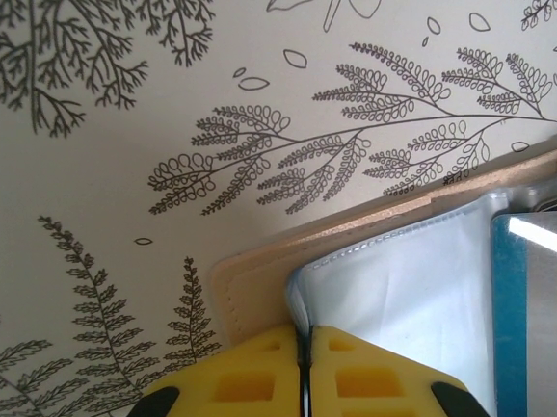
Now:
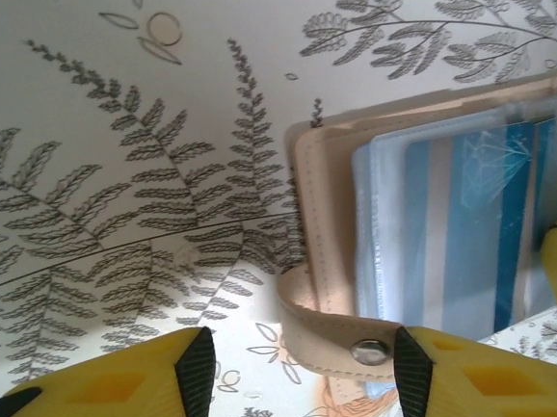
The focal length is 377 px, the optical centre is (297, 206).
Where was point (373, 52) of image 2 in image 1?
[258, 188]
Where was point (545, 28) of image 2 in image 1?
[507, 107]
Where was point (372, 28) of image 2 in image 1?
[251, 159]
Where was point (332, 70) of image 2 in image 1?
[203, 221]
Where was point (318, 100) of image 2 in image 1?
[188, 260]
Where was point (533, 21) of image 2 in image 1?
[488, 102]
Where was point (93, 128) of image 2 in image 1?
out of view
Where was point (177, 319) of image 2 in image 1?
out of view
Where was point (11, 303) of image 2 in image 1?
out of view
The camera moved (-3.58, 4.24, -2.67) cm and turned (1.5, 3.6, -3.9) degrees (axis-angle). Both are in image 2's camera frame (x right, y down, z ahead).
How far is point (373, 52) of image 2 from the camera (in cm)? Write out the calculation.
Same point in image 1: (258, 188)
Lens distortion: small
Corrected for the turn = (258, 188) rotated by (-1.5, -3.6, 3.9) degrees = (235, 194)
Parallax in y = 194 - 52 = 142 px
Pixels from centre = 194 - 206 = -12 px
Depth = (focal length * move down - pixels from centre * move ahead) / parallax = (377 * 4.24 - (-12) * (-2.67)) / 142 = (1598.48 - 32.04) / 142 = 1566.44 / 142 = 11.0 cm
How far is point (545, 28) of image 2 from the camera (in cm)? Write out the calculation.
Same point in image 1: (507, 107)
Lens distortion: small
Corrected for the turn = (507, 107) rotated by (-1.5, -3.6, 3.9) degrees = (481, 134)
Parallax in y = 134 - 28 = 106 px
Pixels from centre = 134 - 206 = -72 px
Depth = (focal length * move down - pixels from centre * move ahead) / parallax = (377 * 4.24 - (-72) * (-2.67)) / 106 = (1598.48 - 192.24) / 106 = 1406.24 / 106 = 13.3 cm
